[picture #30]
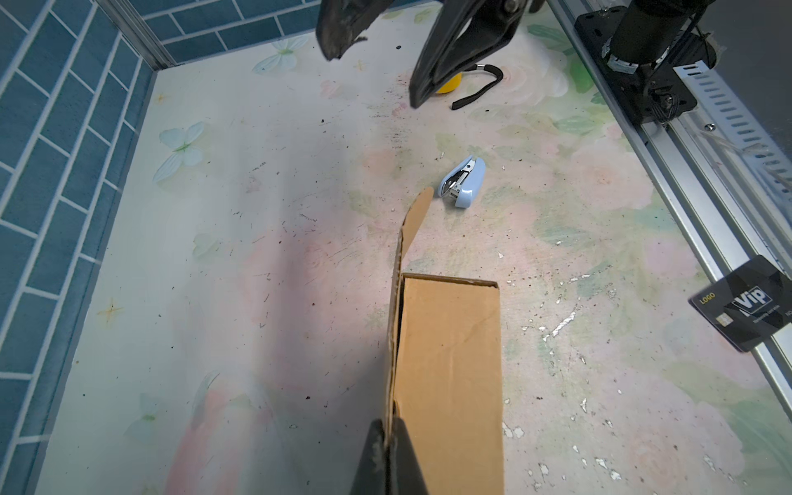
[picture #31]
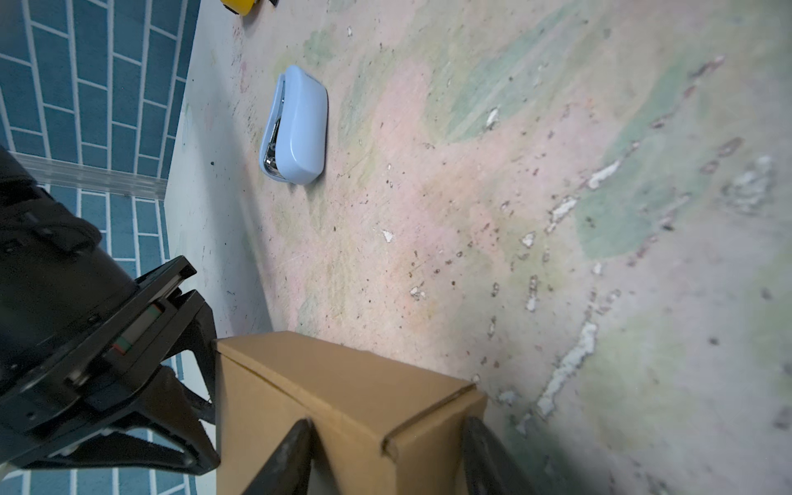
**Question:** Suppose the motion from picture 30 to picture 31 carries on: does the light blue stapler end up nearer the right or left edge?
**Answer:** left

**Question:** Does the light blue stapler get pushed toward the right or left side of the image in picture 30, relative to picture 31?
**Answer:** right

